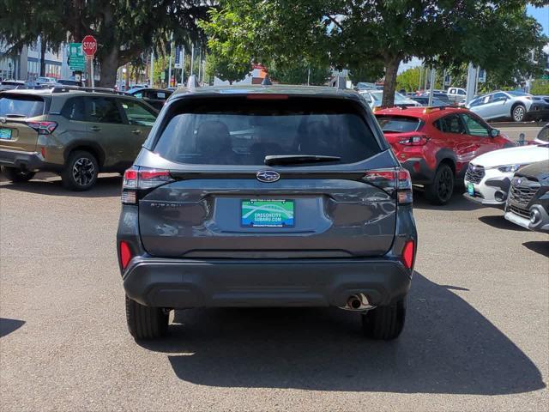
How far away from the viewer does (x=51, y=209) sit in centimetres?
1091

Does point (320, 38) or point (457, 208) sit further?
point (320, 38)

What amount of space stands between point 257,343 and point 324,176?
1.55 meters

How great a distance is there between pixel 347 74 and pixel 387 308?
53.9ft

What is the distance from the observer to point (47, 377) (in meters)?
4.51

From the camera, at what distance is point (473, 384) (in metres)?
4.54

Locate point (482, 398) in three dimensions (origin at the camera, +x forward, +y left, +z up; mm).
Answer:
(4328, -1278, -1183)

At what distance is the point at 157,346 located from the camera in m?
5.11

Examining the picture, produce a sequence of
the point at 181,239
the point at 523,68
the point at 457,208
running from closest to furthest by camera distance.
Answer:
the point at 181,239 → the point at 457,208 → the point at 523,68

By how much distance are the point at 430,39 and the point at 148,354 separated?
1282 cm

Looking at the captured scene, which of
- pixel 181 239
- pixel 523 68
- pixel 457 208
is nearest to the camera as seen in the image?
pixel 181 239

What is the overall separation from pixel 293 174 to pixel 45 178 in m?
11.1

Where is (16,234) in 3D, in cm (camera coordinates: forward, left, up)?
(901, 330, -37)

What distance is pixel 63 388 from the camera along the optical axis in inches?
171

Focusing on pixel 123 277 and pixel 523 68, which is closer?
pixel 123 277

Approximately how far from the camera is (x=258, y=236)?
432cm

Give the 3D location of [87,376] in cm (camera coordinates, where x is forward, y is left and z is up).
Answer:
(452, 120, -109)

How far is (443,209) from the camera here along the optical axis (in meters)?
12.4

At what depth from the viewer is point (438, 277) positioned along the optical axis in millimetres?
7352

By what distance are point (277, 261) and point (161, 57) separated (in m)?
23.9

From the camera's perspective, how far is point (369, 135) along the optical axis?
4.66m

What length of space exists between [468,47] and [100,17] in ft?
46.5
